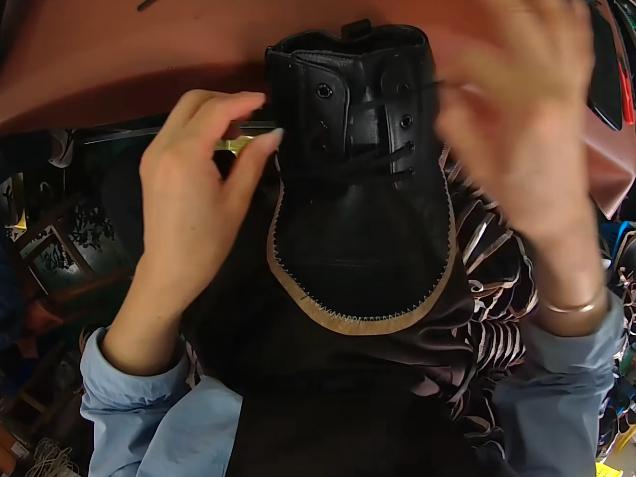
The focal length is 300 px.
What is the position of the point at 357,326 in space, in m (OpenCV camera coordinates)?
(0.037, 0.080, 0.264)

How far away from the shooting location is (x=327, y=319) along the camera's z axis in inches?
10.60

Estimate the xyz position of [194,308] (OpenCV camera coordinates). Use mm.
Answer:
(-148, 84, 326)

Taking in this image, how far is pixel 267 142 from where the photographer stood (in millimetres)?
167

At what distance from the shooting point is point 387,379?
263mm

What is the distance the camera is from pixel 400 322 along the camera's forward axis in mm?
254

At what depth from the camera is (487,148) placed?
113mm

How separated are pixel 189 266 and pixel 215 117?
0.079 metres

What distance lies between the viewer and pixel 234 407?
0.182 m

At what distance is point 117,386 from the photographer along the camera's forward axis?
0.552ft

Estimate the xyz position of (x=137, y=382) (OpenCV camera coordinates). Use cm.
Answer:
(-13.6, 10.8, 17.4)

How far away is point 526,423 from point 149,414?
31.6 centimetres

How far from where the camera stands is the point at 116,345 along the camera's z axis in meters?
0.175

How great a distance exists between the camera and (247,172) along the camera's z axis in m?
0.158

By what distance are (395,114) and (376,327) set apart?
0.600 ft
